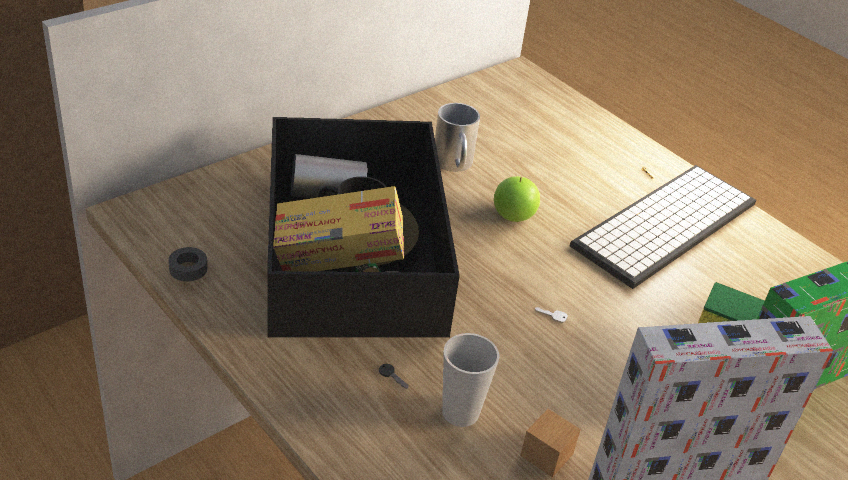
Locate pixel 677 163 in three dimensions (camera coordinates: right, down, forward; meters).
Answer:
(0.467, -0.141, 1.869)

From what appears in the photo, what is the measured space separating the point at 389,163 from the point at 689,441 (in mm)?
764

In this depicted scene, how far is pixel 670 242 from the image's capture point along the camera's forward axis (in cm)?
165.8

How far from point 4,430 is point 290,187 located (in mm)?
939

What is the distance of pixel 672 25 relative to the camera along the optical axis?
12.809 ft

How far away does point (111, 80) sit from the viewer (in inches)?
60.13

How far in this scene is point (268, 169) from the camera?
1732 millimetres

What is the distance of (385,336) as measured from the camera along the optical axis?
1.450m

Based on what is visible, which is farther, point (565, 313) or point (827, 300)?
point (565, 313)

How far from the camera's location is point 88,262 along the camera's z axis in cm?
169.5

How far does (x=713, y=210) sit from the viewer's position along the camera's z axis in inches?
68.50

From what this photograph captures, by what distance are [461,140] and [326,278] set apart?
0.454 metres

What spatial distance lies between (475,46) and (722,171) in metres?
1.411

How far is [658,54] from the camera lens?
3.713m

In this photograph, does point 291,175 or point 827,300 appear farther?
point 291,175

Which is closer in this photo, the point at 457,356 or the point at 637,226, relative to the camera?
the point at 457,356

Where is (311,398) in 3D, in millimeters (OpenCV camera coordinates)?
(-150, 211, 1351)
